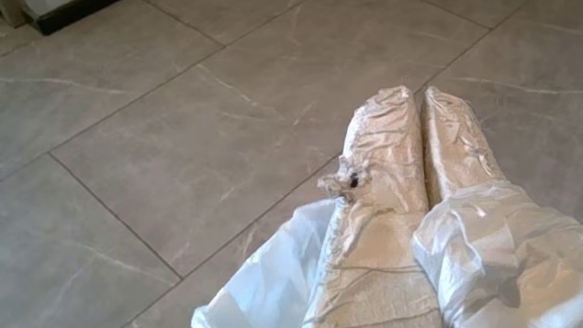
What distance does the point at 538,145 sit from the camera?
999 mm

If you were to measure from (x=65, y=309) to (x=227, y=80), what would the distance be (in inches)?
21.27

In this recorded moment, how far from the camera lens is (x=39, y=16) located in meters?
1.408

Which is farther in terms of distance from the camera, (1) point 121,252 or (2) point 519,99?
(2) point 519,99

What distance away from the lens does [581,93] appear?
1.081m

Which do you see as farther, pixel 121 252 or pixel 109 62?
pixel 109 62

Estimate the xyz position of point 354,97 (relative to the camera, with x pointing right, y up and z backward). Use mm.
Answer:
(123, 128, -1142)

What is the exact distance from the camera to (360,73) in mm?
1203

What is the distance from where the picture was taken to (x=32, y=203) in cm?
105.8

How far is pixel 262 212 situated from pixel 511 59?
2.013 feet

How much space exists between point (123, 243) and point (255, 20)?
0.634 meters

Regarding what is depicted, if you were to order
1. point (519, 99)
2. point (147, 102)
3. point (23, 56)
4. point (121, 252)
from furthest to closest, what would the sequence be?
point (23, 56)
point (147, 102)
point (519, 99)
point (121, 252)

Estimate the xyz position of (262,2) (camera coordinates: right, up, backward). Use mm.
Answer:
(-69, 389, -1437)

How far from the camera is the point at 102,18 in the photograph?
1457 millimetres

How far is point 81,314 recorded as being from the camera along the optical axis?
0.890 metres

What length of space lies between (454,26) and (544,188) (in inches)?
19.59

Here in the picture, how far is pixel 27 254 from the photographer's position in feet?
3.217

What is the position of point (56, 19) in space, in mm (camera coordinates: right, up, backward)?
(-534, 332, -1425)

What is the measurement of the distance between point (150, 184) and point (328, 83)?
1.288 feet

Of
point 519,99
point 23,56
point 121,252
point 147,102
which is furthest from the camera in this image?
point 23,56

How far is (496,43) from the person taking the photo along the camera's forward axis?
122.1cm

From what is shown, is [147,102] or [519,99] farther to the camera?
[147,102]

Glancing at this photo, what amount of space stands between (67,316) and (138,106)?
18.11 inches
